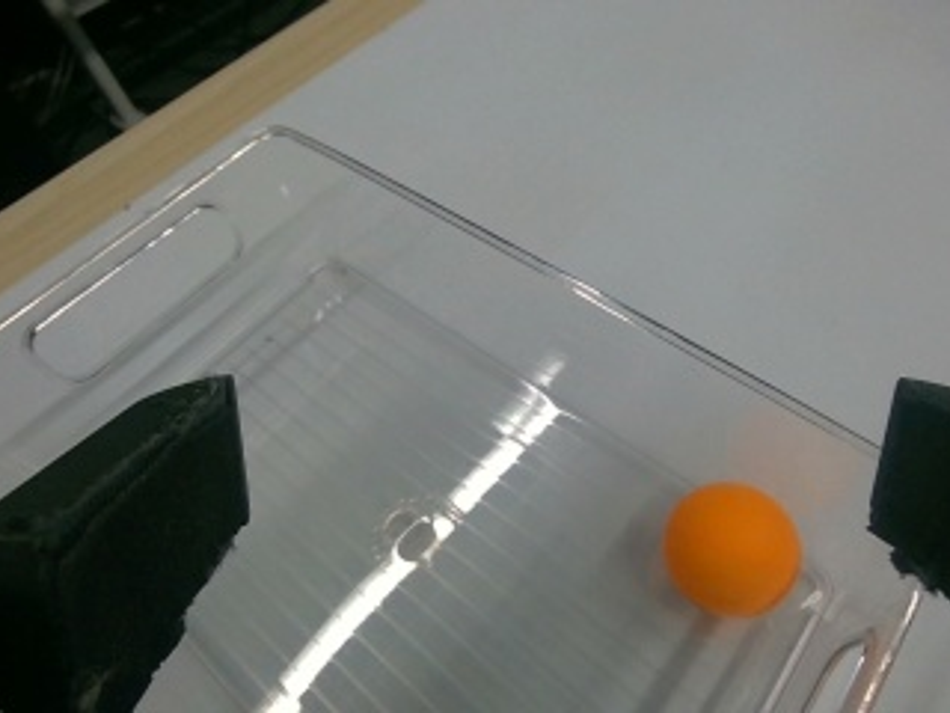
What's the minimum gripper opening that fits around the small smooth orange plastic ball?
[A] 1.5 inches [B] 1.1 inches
[A]
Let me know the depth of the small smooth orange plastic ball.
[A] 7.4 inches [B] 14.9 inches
[A]
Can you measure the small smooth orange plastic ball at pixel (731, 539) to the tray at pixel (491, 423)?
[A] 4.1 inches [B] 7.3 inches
[A]
